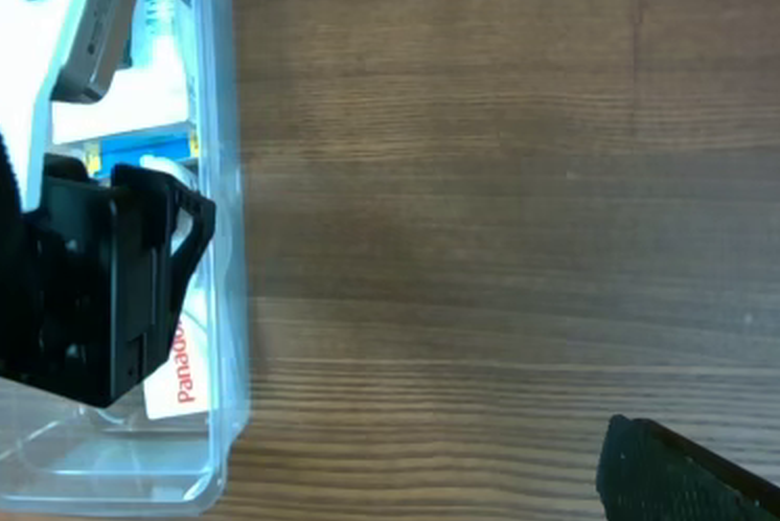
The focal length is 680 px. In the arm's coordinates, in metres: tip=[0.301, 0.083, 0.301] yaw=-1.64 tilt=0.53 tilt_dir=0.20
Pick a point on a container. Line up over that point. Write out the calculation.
Container: at (70, 459)
Where the gripper would land: (376, 298)
Error right in the image: about -0.168 m
Error up in the image: about -0.089 m
Image right, in the arm's axes = (cos(yaw), sin(yaw)) = (cos(-1.64), sin(-1.64)) = (-0.069, -0.998)
Image up, in the arm's axes = (-sin(yaw), cos(yaw)) = (0.998, -0.069)
Move = error right * image right + error up * image up = -0.168 * (-0.069, -0.998) + (-0.089) * (0.998, -0.069) = (-0.077, 0.174) m
Goal = tip + move = (0.301, 0.083) + (-0.077, 0.174) = (0.224, 0.257) m
Distance to move = sqrt((-0.077)^2 + 0.174^2) = 0.190 m
Lined up before the move (within 0.02 m)? 0.190 >= 0.02, so no
